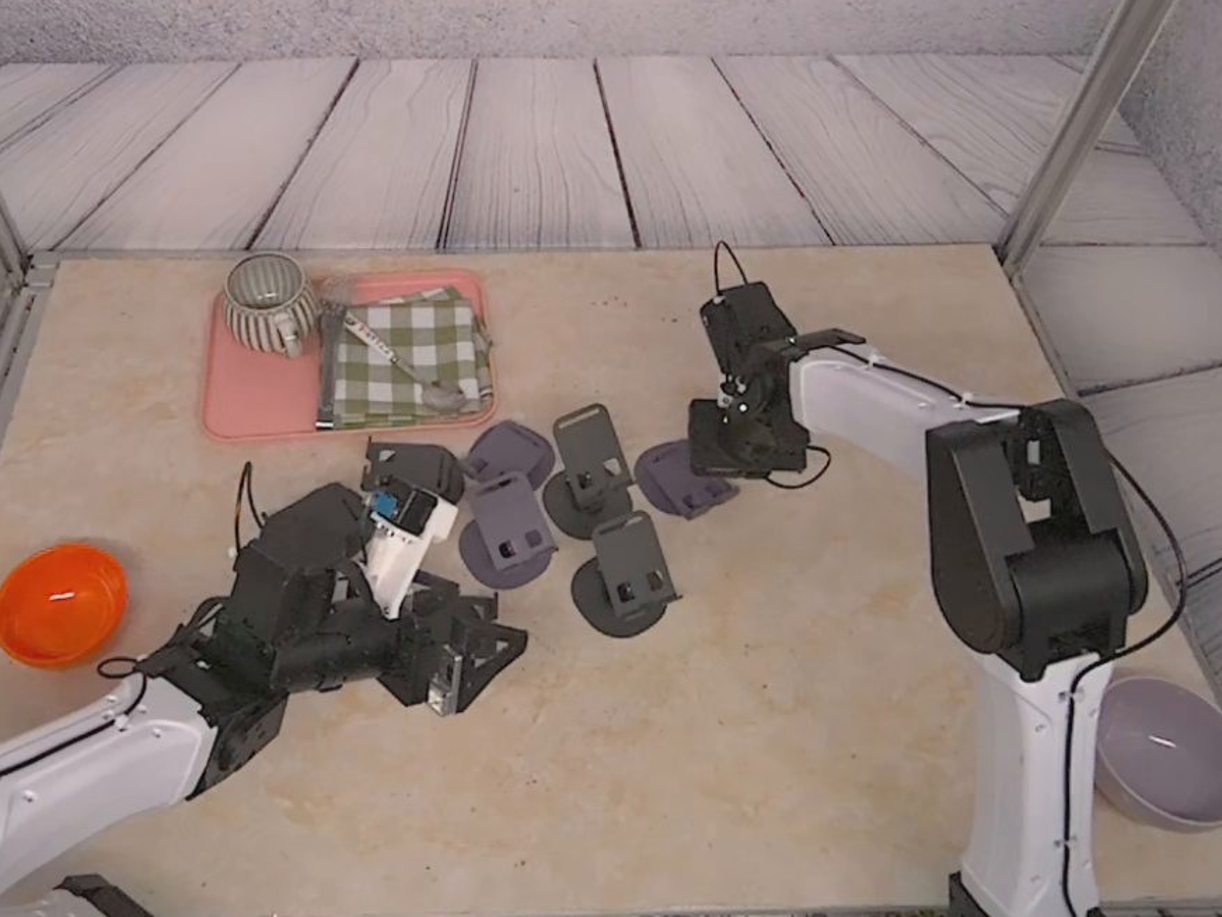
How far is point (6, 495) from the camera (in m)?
1.036
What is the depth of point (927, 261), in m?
1.243
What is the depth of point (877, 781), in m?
0.853
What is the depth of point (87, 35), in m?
1.063
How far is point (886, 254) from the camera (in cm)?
126.0
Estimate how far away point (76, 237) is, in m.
1.266
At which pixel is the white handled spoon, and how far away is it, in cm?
(449, 397), 107.8 cm
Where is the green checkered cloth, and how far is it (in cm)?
(439, 335), 114.4 cm
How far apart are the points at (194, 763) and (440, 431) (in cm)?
51.2
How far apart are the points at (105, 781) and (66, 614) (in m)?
0.414
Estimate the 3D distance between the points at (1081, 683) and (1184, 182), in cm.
62.5
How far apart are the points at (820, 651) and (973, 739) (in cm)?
29.2
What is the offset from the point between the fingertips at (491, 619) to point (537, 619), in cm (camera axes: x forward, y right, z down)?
12.9, 4.5, 3.5
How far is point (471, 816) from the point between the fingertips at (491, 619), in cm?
16.4
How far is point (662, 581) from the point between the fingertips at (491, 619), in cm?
17.9
